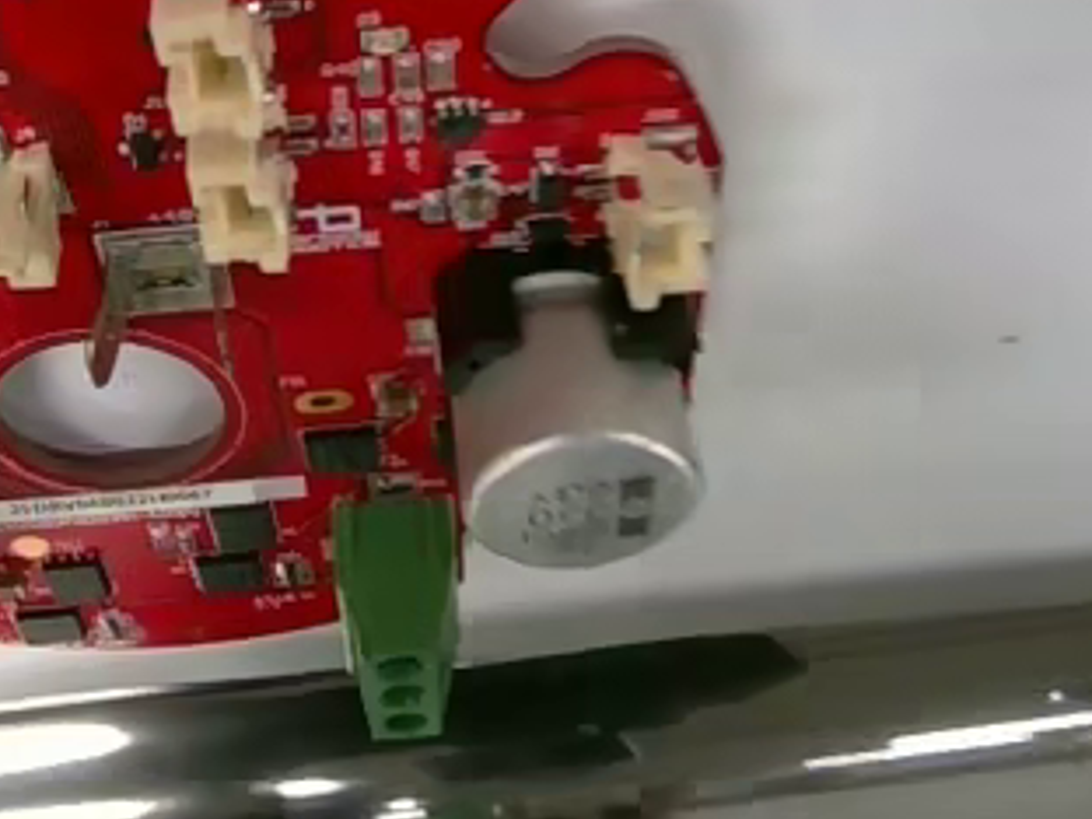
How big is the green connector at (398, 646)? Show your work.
Physical size ≈ 2.1 cm
Opposite edges: (392, 498), (402, 739)
Size in the image = √((402 − 392)² + (739 − 498)²) = 241 px
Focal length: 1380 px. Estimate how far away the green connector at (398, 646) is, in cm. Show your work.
Distance = focal length × physical size / size in the image = 1380 × 2.1 / 241 = 12.0 cm
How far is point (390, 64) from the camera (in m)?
0.084
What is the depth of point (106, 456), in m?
0.115
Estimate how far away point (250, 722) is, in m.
0.140
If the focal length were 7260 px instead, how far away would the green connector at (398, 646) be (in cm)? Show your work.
Distance = focal length × physical size / size in the image = 7260 × 2.1 / 241 = 63.3 cm
